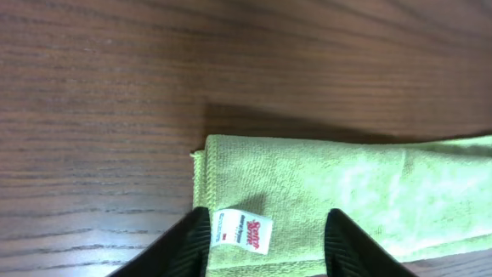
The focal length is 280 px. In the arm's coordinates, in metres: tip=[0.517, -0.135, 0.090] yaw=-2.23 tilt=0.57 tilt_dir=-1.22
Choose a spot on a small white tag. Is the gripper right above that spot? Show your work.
Small white tag: at (241, 228)
Spot straight below the gripper: (226, 185)
Error right in the picture ≈ 0.010 m
Error up in the picture ≈ -0.025 m
Picture right, in the arm's axes = (cos(yaw), sin(yaw)) = (cos(-2.23), sin(-2.23)) = (-0.612, -0.790)
Picture up, in the arm's axes = (-sin(yaw), cos(yaw)) = (0.790, -0.612)
Move = error right × picture right + error up × picture up = 0.010 × (-0.612, -0.790) + (-0.025) × (0.790, -0.612) = (-0.026, 0.007) m
New position = tip + move = (0.517, -0.135) + (-0.026, 0.007) = (0.491, -0.128) m
Length of the move = √((-0.026)² + 0.007²) = 0.027 m
Lined up (within 0.02 m)? 0.027 ≥ 0.02, so no
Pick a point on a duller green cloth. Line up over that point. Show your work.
Duller green cloth: at (436, 196)
Spot straight below the gripper: (226, 185)
Error right in the picture ≈ 0.166 m
Error up in the picture ≈ -0.018 m
Picture right, in the arm's axes = (cos(yaw), sin(yaw)) = (cos(-2.23), sin(-2.23)) = (-0.612, -0.790)
Picture up, in the arm's axes = (-sin(yaw), cos(yaw)) = (0.790, -0.612)
Move = error right × picture right + error up × picture up = 0.166 × (-0.612, -0.790) + (-0.018) × (0.790, -0.612) = (-0.116, -0.120) m
New position = tip + move = (0.517, -0.135) + (-0.116, -0.120) = (0.401, -0.255) m
Length of the move = √((-0.116)² + (-0.120)²) = 0.167 m
Lined up already (within 0.02 m)? 0.167 ≥ 0.02, so no
